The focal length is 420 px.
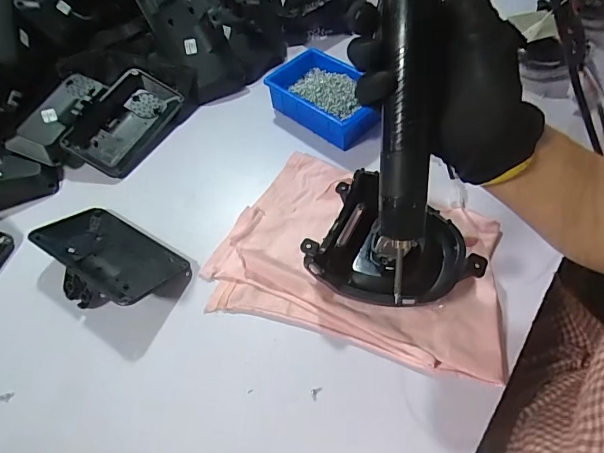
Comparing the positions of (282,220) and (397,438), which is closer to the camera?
(397,438)

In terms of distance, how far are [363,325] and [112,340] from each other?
9.65 inches

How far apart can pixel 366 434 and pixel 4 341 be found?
1.176ft

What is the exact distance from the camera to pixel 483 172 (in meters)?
0.310

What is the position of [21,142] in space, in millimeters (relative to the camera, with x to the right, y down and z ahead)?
(-359, -108, 533)

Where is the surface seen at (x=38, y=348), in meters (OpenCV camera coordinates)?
(-0.256, 0.119, 0.409)

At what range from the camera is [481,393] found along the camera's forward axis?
35.4 cm

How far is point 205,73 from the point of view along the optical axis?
1.959 feet

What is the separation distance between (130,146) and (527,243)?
0.508 m

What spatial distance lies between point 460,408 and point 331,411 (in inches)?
4.27

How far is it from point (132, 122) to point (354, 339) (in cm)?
42.5

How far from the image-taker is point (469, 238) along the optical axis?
16.78 inches

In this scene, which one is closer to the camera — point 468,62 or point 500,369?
point 468,62

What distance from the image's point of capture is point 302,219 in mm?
470

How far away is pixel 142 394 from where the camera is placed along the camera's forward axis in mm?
379

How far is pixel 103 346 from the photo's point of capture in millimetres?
409

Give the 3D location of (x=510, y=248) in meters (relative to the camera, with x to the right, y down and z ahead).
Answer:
(0.216, 0.023, 0.433)

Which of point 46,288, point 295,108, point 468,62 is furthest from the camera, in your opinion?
point 295,108

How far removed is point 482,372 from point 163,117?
50.3 centimetres

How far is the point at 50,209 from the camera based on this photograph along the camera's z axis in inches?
20.47

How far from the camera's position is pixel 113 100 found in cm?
57.5

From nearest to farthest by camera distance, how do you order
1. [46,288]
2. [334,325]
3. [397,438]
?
1. [397,438]
2. [334,325]
3. [46,288]
